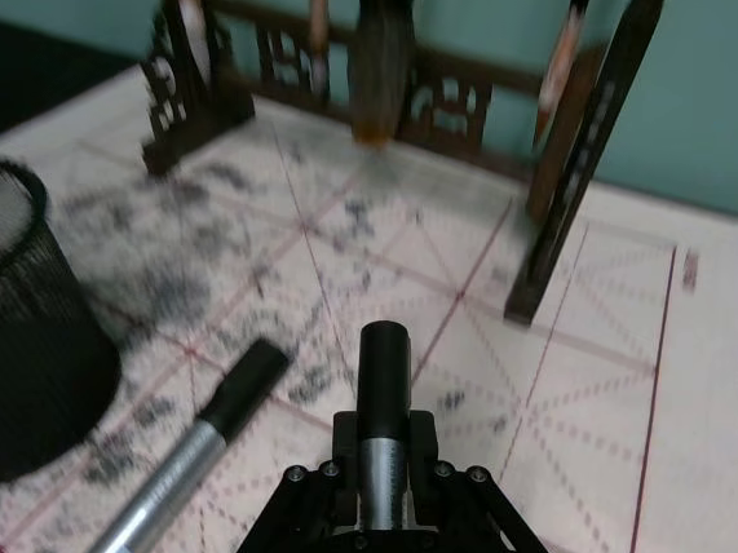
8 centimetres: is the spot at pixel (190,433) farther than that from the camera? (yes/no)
yes
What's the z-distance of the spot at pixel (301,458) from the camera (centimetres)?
20.6 centimetres
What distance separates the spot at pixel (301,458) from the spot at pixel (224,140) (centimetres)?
24.8 centimetres
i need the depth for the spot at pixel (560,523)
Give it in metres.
0.192 metres
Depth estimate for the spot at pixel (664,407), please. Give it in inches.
8.9 inches
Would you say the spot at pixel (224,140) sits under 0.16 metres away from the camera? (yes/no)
no
